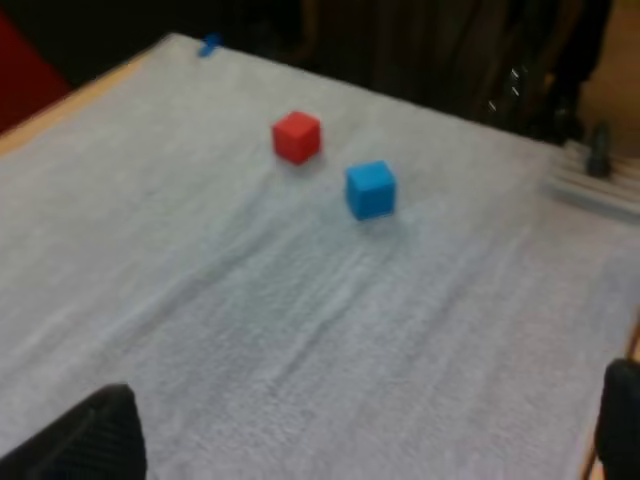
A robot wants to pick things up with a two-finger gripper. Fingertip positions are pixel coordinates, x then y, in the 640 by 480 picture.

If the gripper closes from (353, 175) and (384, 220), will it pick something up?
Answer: Yes

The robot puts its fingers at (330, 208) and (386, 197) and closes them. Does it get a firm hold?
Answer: No

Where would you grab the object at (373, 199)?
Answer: [[339, 203], [401, 189]]

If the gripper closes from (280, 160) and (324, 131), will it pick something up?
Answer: Yes

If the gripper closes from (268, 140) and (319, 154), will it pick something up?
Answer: Yes

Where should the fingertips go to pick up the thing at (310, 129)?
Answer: [[268, 129], [327, 158]]

